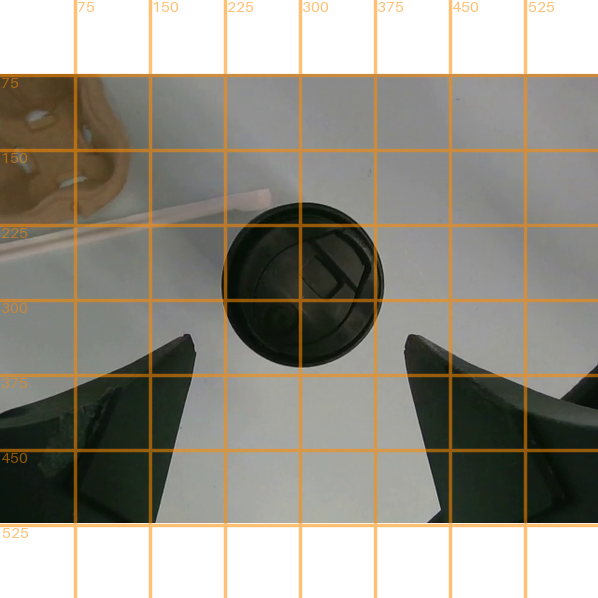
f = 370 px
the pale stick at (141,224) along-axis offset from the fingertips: 128 millimeters
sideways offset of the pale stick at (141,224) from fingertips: left: 113 millimeters
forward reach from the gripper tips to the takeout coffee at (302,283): 37 millimeters
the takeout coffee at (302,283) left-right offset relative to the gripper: right: 2 millimeters
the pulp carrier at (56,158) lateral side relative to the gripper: left
